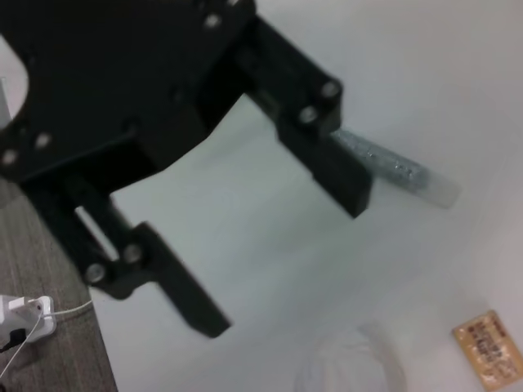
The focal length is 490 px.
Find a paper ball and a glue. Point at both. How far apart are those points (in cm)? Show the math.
Paper ball: pixel (351, 363), depth ≈ 25.9 cm
Glue: pixel (392, 167), depth ≈ 27.9 cm
Gap across the image ≈ 10.6 cm
Depth gap = 27.9 − 25.9 = 2.0 cm
Straight-line distance = √(gap across the image² + depth gap²) = √(10.6² + 2.0²) = 10.8 cm
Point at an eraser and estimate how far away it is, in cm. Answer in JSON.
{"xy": [489, 350], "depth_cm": 23.1}
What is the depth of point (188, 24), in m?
0.124
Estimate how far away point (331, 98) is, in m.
0.132
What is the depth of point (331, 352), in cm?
26.4
